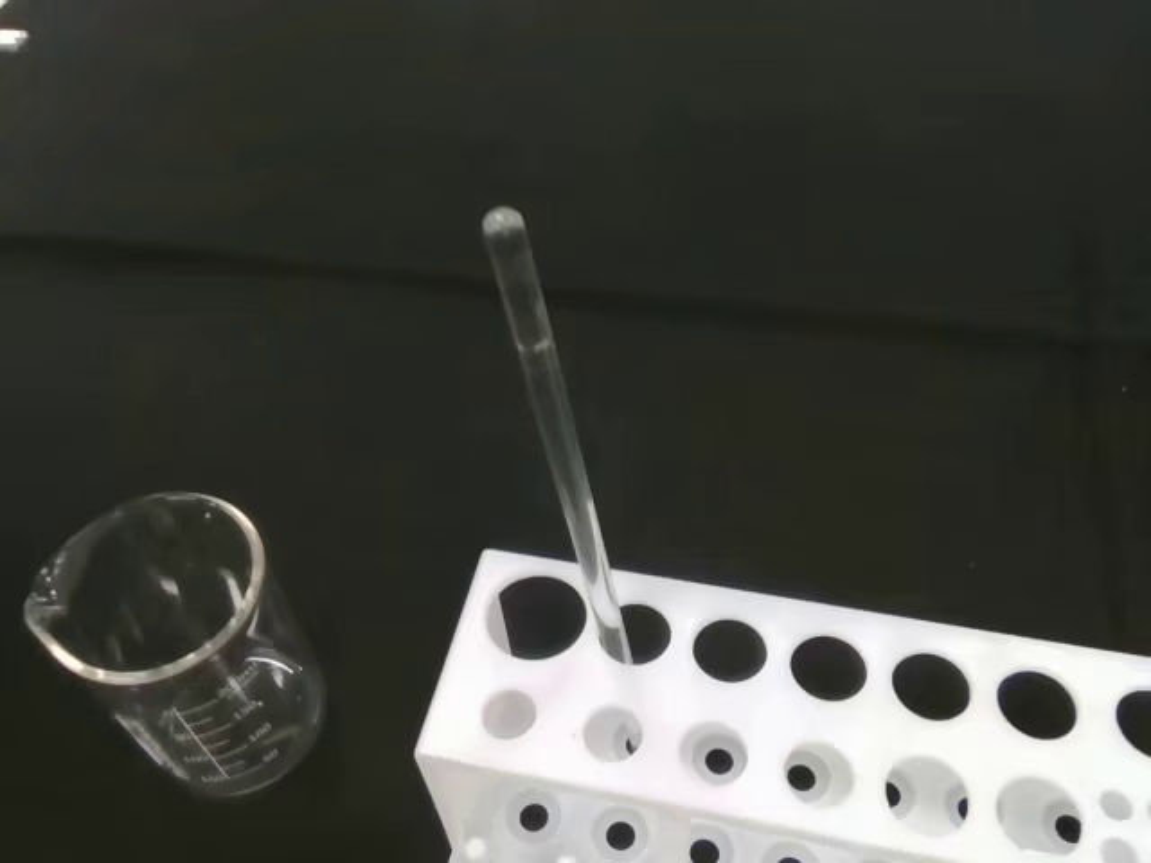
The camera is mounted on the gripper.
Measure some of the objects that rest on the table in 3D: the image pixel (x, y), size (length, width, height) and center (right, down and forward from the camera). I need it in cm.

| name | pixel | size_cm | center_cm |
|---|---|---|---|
| glass beaker | [169, 606] | [7.2, 6.5, 9.5] | [-12.9, 7.6, 37.7] |

